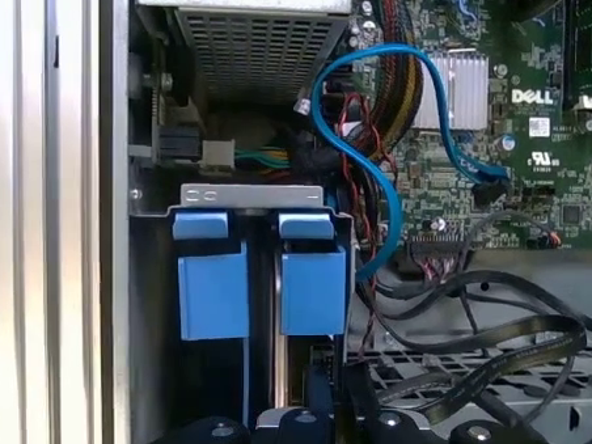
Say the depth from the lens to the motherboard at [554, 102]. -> approximately 31.4 centimeters
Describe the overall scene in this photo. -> The photo looks into an opened computer case, with a green circuit board at the upper right and a metal box with a perforated side at the top. Two blue plastic pieces sit side by side in a bay at the lower left. Blue and black cables run through the middle and right, and dark gripper parts show along the bottom edge.
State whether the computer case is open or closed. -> Open
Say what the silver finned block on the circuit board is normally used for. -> Drawing heat away from a chip
